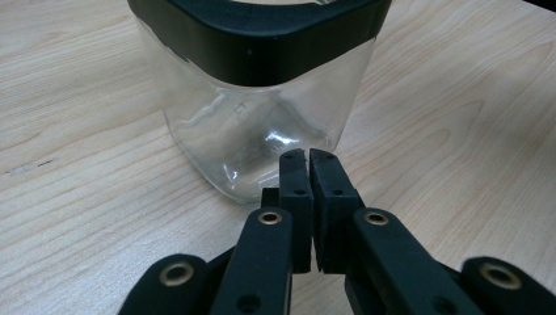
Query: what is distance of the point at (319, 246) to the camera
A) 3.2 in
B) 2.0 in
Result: A
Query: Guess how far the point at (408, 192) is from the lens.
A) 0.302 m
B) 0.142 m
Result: B
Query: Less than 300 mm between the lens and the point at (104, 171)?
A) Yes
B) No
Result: A
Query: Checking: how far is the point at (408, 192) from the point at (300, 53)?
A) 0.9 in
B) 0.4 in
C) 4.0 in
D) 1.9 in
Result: C
